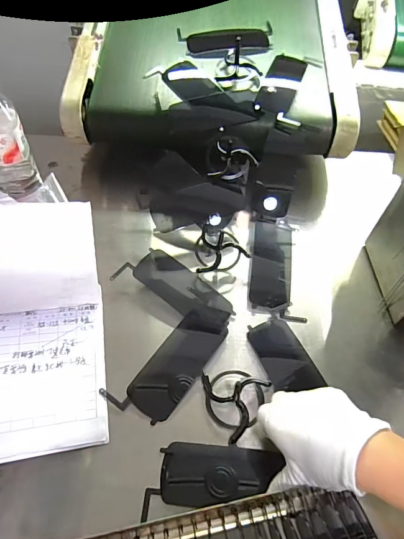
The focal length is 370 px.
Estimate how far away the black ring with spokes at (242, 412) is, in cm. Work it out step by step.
Edge pixels: (235, 370), (235, 444)
Physical span: about 8.9 cm
Span in pixels = 444 - 370 = 74 px
Distance from the camera = focal length * physical span / span in pixels = 370 * 8.9 / 74 = 44.5 cm
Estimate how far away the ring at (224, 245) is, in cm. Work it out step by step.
Edge pixels: (194, 254), (250, 255)
Physical span: about 8.1 cm
Span in pixels = sqrt((250 - 194)^2 + (255 - 254)^2) = 56 px
Distance from the camera = focal length * physical span / span in pixels = 370 * 8.1 / 56 = 53.5 cm
